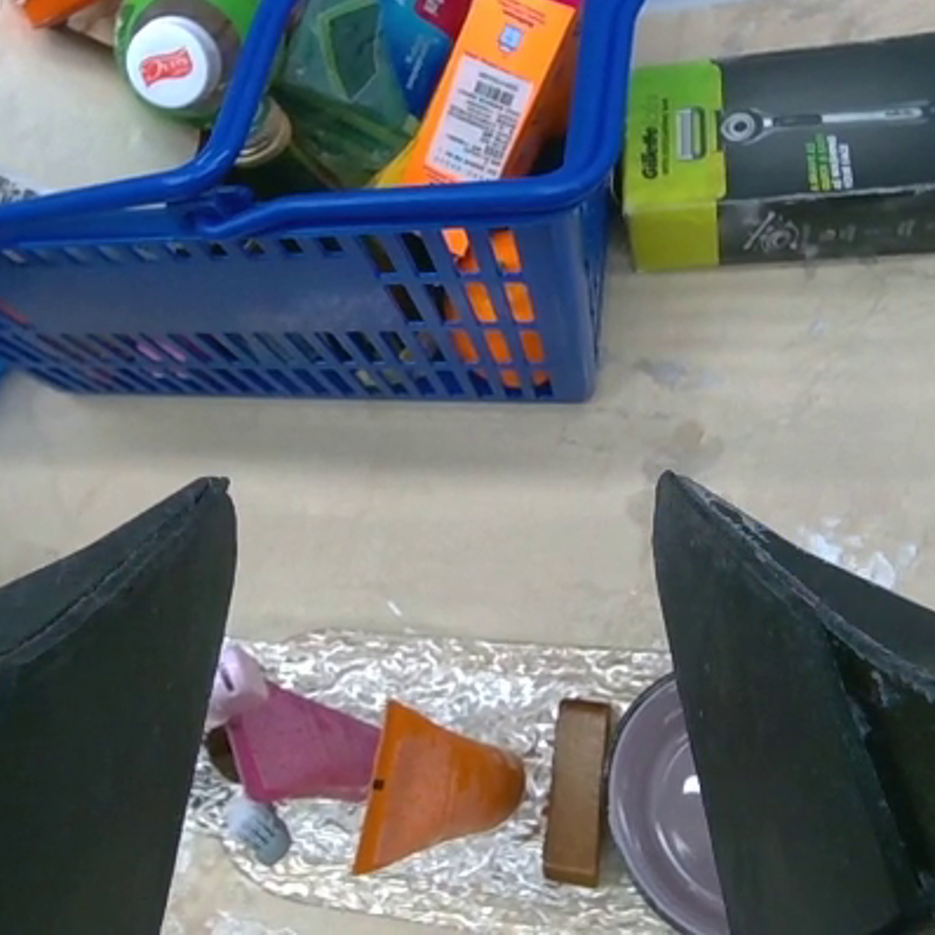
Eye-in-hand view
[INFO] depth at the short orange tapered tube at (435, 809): 282 millimetres.
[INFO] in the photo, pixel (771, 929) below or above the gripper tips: Below.
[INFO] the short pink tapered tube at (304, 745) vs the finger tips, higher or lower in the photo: Lower.
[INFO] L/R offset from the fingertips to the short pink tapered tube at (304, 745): Left by 45 millimetres.
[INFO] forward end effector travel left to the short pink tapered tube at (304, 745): 19 millimetres.
